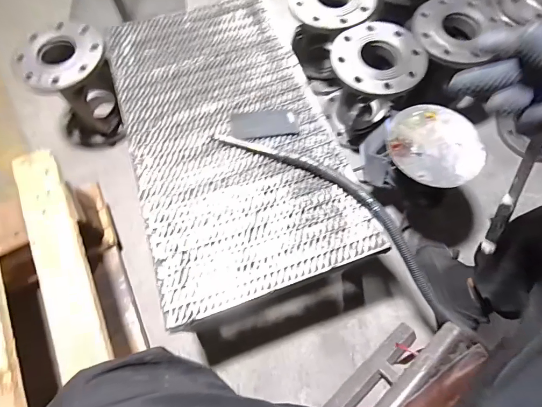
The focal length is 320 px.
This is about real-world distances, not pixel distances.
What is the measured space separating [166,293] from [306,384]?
34.9 cm

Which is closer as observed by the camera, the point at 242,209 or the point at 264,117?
the point at 242,209

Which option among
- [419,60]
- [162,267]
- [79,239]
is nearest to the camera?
[162,267]

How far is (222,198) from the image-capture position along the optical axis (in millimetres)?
587

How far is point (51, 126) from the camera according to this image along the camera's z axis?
849mm

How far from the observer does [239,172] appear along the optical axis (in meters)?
0.60

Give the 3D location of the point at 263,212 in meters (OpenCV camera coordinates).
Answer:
(-0.013, 0.017, 0.575)

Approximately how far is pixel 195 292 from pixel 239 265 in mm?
83

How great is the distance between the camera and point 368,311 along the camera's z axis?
70.7cm

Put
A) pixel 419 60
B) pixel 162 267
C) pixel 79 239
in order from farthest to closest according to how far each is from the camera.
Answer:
pixel 419 60 → pixel 79 239 → pixel 162 267

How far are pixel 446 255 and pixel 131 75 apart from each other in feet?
2.53

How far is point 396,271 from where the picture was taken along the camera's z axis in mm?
726

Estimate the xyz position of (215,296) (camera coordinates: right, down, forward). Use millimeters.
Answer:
(-90, 153, 522)

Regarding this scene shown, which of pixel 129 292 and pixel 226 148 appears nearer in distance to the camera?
pixel 226 148

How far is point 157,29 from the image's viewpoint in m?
0.73

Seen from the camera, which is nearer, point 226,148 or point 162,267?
point 162,267

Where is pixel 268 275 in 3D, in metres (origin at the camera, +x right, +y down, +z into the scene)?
(-0.005, 0.120, 0.531)

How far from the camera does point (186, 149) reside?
0.63 metres

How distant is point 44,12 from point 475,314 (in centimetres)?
139.0

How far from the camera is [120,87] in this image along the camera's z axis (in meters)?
0.68

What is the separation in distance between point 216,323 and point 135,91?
527mm

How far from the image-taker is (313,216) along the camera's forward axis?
572mm

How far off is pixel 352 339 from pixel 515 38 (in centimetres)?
59.4
